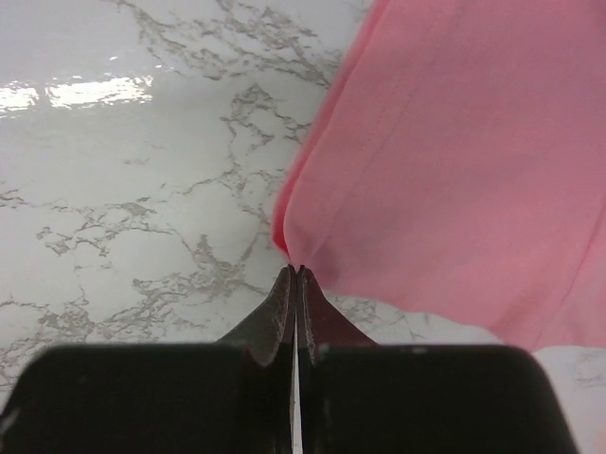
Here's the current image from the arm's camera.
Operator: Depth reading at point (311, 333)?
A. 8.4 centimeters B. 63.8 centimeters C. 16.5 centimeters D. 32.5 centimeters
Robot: A
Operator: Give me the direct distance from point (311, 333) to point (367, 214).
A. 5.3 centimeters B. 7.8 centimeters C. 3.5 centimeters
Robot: B
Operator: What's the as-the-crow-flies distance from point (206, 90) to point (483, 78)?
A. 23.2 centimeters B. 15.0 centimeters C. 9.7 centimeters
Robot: C
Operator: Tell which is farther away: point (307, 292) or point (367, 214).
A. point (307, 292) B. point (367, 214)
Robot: B
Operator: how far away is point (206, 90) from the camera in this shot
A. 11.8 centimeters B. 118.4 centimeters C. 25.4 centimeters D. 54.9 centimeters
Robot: A
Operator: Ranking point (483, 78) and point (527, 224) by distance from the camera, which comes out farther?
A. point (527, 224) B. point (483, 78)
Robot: A
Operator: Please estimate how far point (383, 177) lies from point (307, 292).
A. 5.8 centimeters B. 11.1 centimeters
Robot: A
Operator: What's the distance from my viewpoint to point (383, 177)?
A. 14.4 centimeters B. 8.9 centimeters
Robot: A
